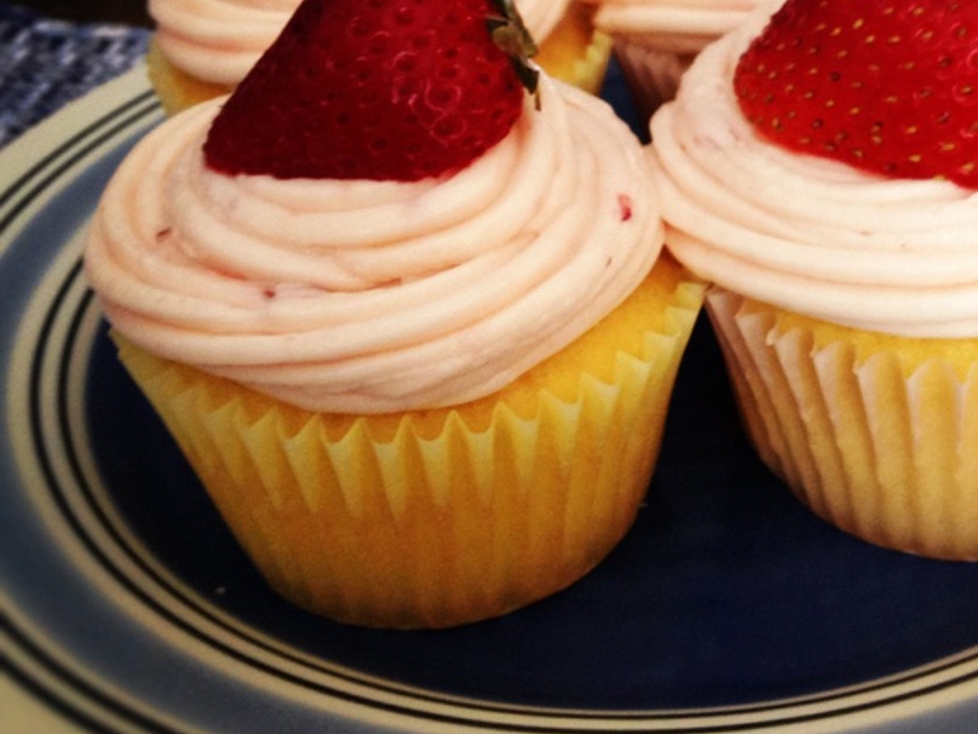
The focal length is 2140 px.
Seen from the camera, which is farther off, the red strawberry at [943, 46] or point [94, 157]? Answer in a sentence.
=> Point [94, 157] is deeper.
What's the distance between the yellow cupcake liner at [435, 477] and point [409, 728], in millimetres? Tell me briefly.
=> Estimated: 37 mm.
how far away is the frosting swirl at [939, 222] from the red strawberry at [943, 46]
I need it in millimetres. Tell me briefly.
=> roughly 21 mm
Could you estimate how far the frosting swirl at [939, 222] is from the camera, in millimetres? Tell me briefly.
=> Somewhere near 262 mm.
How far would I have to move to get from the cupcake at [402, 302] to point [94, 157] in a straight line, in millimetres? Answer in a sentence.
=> My estimate is 102 mm.
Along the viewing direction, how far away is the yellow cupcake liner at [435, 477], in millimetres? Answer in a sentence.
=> It's roughly 262 mm from the lens.
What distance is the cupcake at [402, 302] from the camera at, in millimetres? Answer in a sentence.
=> The camera is 252 mm from the cupcake at [402, 302].
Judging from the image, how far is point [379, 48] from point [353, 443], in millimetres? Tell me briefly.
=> Around 47 mm, point to point.
